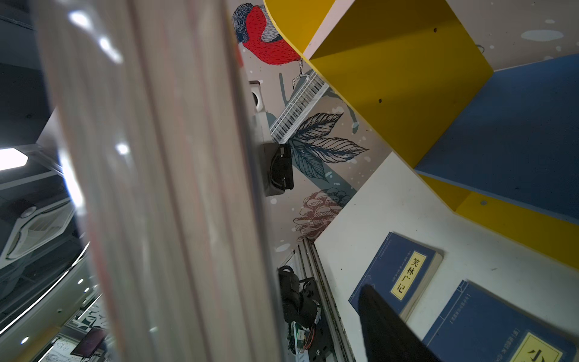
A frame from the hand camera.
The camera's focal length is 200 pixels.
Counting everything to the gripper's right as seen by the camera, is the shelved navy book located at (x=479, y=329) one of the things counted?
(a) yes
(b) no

a

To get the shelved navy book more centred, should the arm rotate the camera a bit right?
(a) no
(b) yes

b

